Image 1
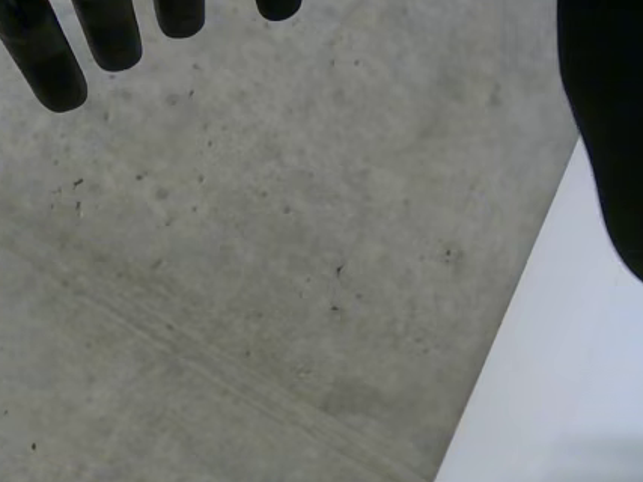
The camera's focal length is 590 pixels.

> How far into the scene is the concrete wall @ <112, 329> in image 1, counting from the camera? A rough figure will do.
It's roughly 52 centimetres from the lens.
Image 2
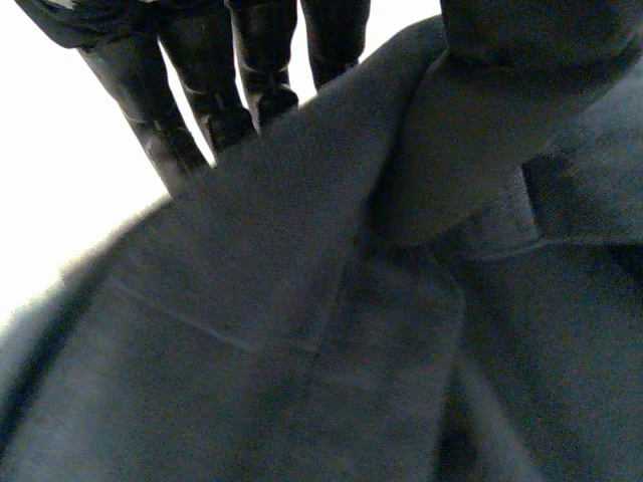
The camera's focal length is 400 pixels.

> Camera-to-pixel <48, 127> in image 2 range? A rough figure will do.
I'd estimate 55 centimetres.
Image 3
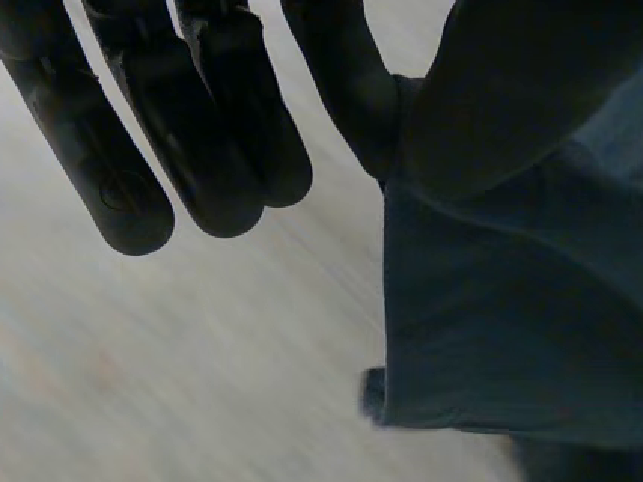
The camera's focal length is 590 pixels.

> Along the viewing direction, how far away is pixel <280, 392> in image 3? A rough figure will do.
It's roughly 61 centimetres from the lens.
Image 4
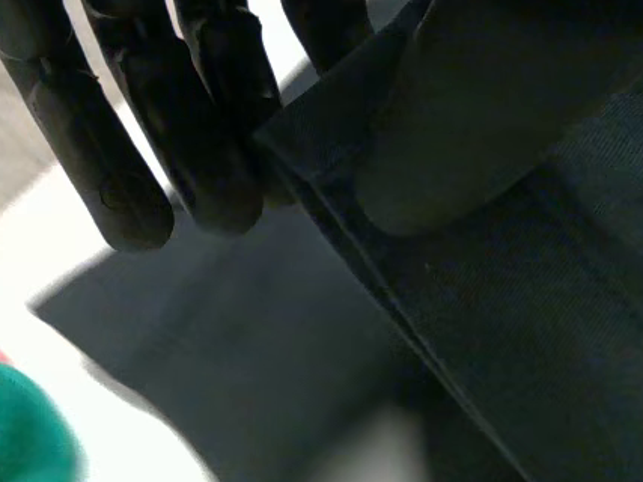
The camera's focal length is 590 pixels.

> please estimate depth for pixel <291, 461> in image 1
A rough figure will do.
52 centimetres, roughly.
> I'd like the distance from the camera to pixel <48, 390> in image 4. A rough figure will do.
37 centimetres from the camera.
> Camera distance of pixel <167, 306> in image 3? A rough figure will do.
Roughly 61 centimetres.
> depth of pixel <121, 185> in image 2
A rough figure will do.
Approximately 59 centimetres.
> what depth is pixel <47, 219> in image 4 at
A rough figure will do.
Maybe 58 centimetres.
